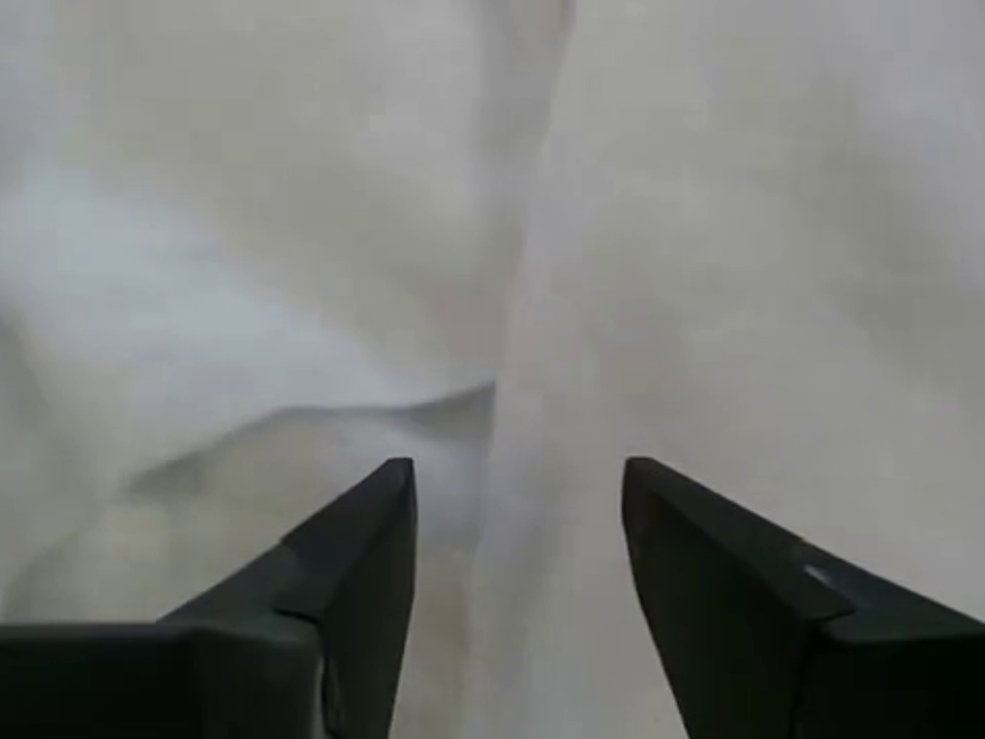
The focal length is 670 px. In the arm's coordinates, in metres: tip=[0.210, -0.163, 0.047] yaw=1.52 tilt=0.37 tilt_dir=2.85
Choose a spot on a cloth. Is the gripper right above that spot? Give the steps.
Cloth: at (171, 214)
Going straight down, the gripper lands at: (489, 465)
Offset right in the picture: about -0.068 m
Offset up in the picture: about 0.054 m
Picture right, in the arm's axes = (cos(yaw), sin(yaw)) = (cos(1.52), sin(1.52)) = (0.051, 0.999)
Picture up, in the arm's axes = (-sin(yaw), cos(yaw)) = (-0.999, 0.051)
Move = offset right * picture right + offset up * picture up = -0.068 * (0.051, 0.999) + 0.054 * (-0.999, 0.051) = (-0.057, -0.065) m
New position = tip + move = (0.210, -0.163) + (-0.057, -0.065) = (0.153, -0.228) m
Length of the move = sqrt((-0.057)^2 + (-0.065)^2) = 0.086 m
Lined up (within 0.02 m)? 0.086 >= 0.02, so no
